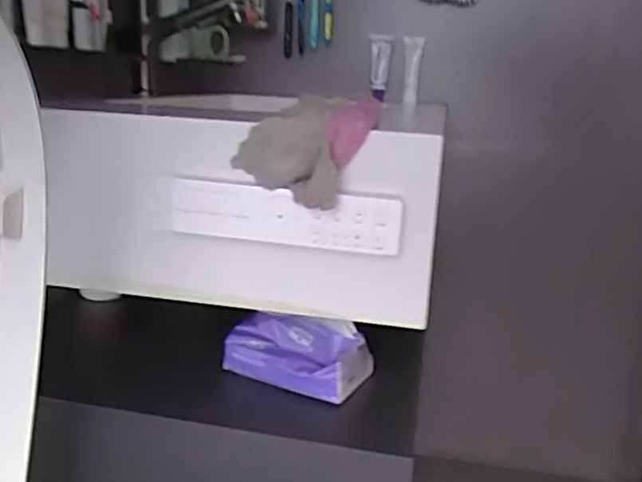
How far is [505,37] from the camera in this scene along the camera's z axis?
1284 millimetres

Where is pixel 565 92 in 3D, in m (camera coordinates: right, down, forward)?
(0.537, -0.326, 1.385)

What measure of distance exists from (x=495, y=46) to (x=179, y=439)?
3.263ft

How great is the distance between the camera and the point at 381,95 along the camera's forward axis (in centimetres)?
137.7

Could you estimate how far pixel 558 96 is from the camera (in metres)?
1.383

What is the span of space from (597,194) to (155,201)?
4.229ft

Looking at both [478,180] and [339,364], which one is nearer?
[339,364]

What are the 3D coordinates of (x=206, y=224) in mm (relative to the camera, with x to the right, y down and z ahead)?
(-104, -15, 572)

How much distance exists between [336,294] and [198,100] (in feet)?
2.189

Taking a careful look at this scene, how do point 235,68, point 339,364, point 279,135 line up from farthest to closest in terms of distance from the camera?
point 235,68 → point 339,364 → point 279,135

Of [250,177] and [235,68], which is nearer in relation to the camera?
[250,177]

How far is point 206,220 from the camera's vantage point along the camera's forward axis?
0.570 metres

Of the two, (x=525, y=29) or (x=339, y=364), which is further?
(x=525, y=29)

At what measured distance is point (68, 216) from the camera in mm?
594

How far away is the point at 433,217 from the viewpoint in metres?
0.556

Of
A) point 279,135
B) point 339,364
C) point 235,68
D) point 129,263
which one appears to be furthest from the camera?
point 235,68

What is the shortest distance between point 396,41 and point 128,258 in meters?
0.961

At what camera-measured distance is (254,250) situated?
575 millimetres

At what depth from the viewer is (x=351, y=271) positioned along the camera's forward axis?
56.6cm

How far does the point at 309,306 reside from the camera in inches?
23.53

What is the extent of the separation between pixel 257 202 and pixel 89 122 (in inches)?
6.96

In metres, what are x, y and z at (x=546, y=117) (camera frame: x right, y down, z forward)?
(0.498, -0.272, 1.388)

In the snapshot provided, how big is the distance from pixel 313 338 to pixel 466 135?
2.402 feet
